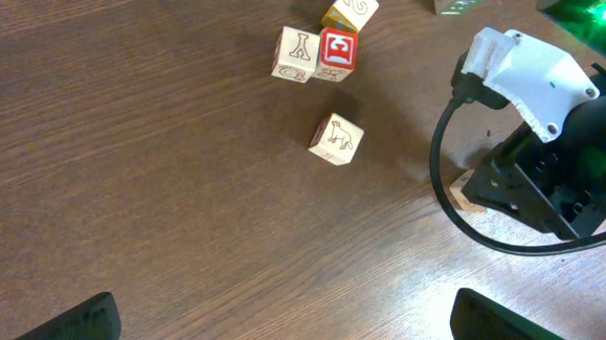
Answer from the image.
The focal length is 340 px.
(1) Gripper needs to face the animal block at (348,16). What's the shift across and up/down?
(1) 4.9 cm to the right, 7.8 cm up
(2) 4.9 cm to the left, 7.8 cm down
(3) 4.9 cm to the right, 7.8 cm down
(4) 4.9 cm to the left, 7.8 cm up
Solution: 1
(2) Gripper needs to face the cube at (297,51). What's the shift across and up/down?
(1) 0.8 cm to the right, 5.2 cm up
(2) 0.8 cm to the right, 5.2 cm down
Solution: 1
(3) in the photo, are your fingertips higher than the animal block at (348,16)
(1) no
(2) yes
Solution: 1
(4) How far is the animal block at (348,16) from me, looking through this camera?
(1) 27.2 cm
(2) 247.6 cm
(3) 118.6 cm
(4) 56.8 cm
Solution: 1
